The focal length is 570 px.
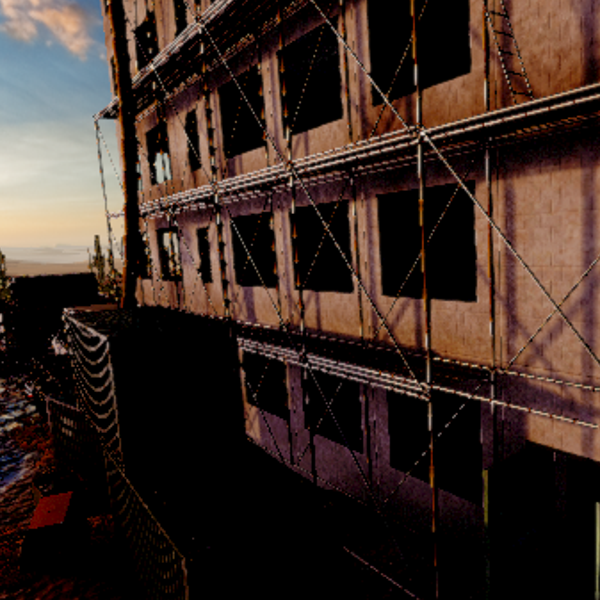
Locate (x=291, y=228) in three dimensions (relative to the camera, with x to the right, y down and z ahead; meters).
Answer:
(-0.14, -1.92, 15.96)

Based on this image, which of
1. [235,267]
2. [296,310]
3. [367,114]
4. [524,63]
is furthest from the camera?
[235,267]

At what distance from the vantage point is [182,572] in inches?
326

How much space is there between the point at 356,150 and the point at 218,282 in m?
11.8

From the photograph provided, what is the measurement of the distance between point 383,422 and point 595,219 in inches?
276

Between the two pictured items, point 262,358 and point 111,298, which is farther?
point 111,298

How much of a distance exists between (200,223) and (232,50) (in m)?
6.46

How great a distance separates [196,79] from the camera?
67.1ft

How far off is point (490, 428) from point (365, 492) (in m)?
5.01

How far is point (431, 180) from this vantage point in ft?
35.5

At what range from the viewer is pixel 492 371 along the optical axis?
31.3ft

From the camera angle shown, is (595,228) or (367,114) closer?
(595,228)

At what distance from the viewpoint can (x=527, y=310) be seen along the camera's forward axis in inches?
356

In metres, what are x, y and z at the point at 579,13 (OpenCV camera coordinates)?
(4.00, -4.11, 7.78)

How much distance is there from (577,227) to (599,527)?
4.35 metres

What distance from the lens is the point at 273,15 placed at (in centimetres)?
1471

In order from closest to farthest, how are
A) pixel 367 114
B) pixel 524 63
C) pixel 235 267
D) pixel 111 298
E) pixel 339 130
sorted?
pixel 524 63, pixel 367 114, pixel 339 130, pixel 235 267, pixel 111 298

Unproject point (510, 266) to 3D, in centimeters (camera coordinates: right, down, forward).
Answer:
(359, -58, 930)

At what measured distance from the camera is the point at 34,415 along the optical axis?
2716cm

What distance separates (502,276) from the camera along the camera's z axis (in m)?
9.46

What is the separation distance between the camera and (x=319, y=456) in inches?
625

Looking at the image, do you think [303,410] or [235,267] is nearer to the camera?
[303,410]

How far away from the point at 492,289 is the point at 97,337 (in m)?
8.04
